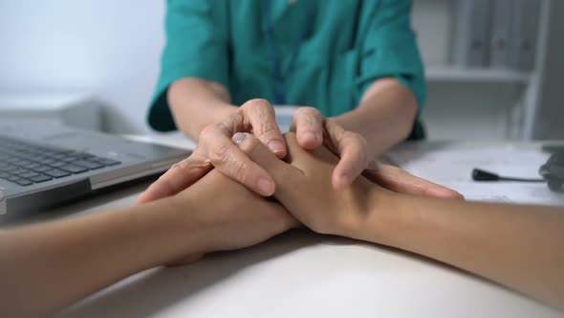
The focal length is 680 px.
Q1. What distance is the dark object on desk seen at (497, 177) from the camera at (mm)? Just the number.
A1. 759

